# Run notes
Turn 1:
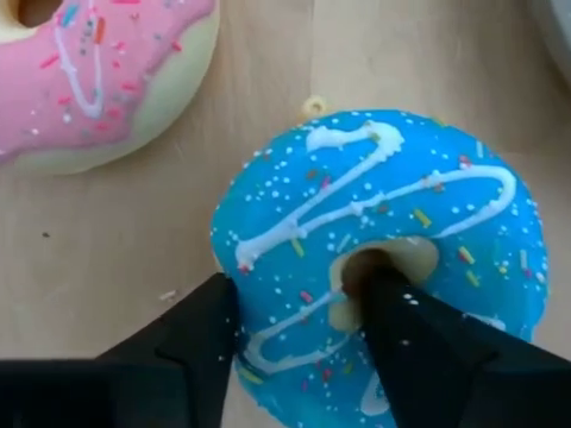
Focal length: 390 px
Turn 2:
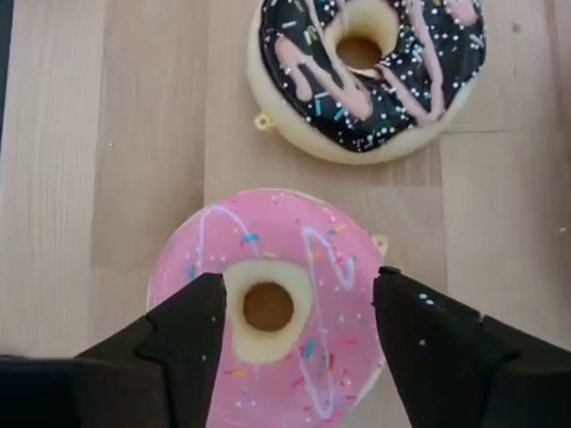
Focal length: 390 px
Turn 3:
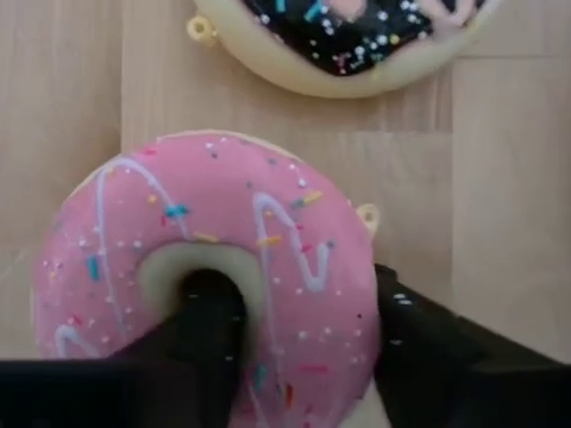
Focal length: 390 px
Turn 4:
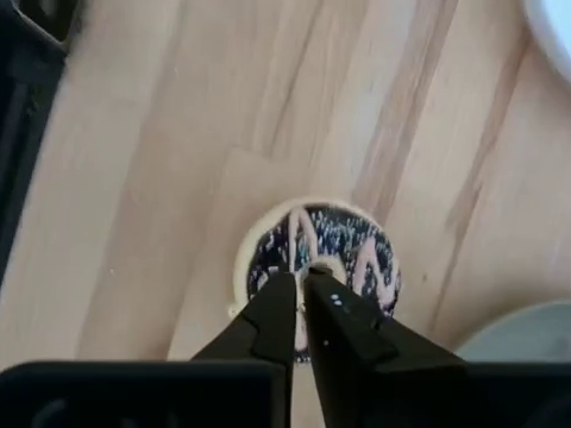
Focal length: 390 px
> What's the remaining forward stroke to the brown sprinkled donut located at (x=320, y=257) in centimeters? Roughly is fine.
7 centimetres
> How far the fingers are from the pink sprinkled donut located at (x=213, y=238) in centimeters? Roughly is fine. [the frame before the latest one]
4 centimetres
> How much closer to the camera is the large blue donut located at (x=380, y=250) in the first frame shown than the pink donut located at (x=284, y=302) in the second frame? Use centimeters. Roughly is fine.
4 centimetres
